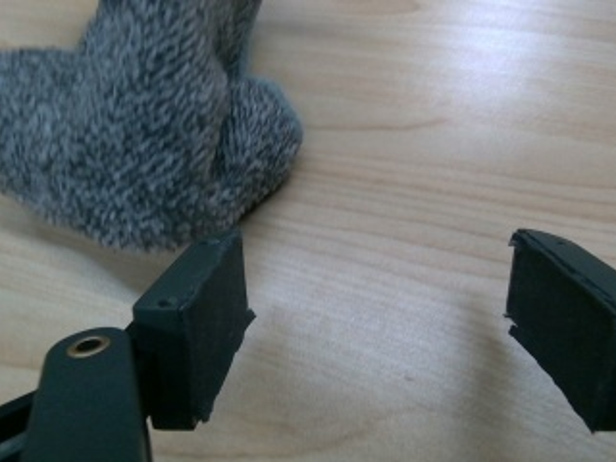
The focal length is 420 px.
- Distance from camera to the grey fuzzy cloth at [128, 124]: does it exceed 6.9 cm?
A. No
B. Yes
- B.
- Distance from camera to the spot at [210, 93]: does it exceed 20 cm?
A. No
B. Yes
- A.
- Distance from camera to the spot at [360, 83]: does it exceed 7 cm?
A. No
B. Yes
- B.
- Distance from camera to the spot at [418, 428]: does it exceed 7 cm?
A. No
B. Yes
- B.
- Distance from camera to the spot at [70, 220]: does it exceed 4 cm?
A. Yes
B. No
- A.
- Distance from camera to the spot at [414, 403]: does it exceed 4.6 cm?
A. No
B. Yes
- B.
